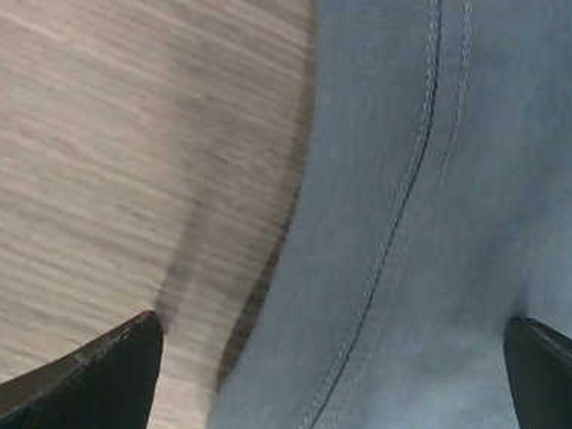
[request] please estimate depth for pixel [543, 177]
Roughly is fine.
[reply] 5 inches
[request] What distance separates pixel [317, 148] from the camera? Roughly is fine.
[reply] 5 inches
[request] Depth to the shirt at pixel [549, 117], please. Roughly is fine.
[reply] 5 inches
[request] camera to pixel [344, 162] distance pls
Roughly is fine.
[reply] 5 inches
